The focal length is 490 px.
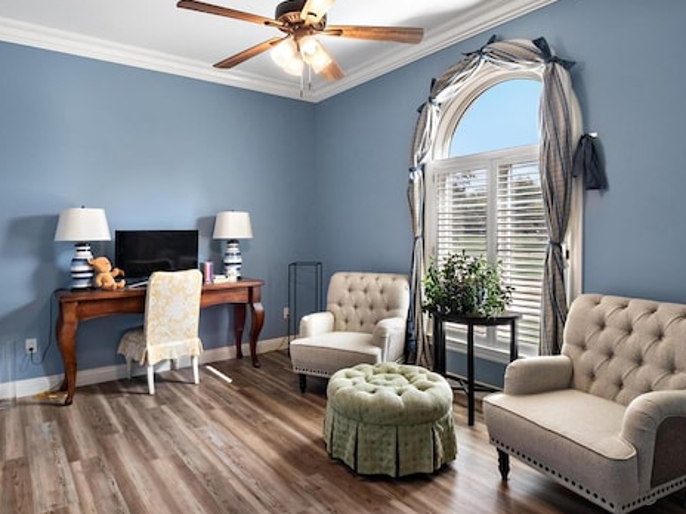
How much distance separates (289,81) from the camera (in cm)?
506

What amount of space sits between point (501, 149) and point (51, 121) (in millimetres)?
3556

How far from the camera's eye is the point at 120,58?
416 centimetres

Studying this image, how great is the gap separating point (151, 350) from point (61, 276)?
1.02 metres

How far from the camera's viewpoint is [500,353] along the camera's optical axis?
11.7 feet

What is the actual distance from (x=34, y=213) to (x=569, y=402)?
399 cm

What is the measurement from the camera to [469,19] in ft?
11.6

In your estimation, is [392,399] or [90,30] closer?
[392,399]

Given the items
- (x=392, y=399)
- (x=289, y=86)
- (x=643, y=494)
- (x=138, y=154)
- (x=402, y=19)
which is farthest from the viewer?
(x=289, y=86)

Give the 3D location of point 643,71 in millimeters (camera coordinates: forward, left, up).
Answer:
(2652, -1682, 1039)

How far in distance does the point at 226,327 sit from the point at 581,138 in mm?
3569

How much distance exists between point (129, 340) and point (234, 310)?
111cm

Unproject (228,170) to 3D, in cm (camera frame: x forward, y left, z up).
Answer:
(487, 115, 88)

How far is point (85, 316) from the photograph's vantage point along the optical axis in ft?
12.0

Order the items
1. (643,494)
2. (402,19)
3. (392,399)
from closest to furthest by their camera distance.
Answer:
(643,494) → (392,399) → (402,19)

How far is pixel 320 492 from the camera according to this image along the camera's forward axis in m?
2.41

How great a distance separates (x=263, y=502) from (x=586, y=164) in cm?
257

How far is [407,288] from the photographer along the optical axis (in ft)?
13.2

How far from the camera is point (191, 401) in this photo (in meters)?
3.70

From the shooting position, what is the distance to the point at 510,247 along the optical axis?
3.47 metres

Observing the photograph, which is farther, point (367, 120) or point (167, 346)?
point (367, 120)

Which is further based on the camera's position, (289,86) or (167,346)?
(289,86)

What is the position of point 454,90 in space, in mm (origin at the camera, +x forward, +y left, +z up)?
(3708, -867, 1295)
